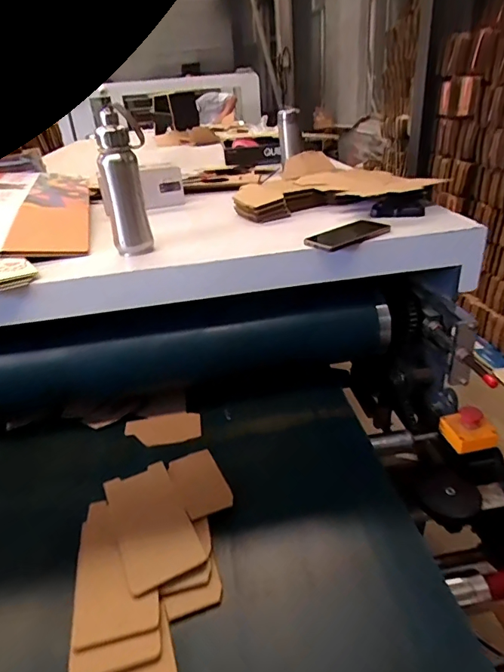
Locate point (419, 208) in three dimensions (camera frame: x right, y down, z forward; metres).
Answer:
(0.359, -0.271, 0.961)

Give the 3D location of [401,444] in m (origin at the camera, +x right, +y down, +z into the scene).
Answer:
(0.305, 0.220, 0.916)

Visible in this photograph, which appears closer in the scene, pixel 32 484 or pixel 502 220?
pixel 32 484

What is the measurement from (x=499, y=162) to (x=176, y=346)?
7.487ft

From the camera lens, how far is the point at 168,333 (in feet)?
3.047

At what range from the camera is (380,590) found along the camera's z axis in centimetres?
64.2

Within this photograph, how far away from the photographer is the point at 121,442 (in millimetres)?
951

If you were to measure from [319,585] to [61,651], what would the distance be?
0.358m

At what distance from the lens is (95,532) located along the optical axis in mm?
743

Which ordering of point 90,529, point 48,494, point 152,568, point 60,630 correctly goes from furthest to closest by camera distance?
1. point 48,494
2. point 90,529
3. point 152,568
4. point 60,630

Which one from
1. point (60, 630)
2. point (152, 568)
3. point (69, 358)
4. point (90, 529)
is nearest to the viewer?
point (60, 630)

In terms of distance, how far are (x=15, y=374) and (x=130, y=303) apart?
1.104ft

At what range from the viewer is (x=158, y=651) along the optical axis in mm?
583

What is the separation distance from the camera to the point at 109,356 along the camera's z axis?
96.6 cm

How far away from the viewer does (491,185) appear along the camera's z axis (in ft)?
8.018

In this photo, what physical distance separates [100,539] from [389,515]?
477 mm

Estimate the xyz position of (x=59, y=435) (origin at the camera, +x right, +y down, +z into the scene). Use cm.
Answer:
(-42.8, 22.1, 100.3)

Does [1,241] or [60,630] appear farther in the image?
[1,241]

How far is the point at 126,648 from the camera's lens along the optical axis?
0.585 metres

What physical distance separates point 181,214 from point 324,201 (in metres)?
0.459

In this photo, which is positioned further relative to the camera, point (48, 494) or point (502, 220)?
point (502, 220)

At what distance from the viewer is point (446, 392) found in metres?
1.021

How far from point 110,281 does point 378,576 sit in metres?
0.651
